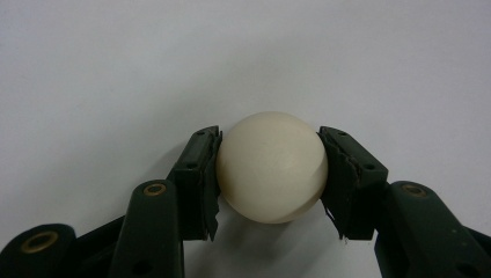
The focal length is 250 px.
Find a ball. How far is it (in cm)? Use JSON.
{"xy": [271, 158], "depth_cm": 6.7}
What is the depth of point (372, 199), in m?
0.07
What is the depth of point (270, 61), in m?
0.13
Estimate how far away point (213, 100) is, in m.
0.12
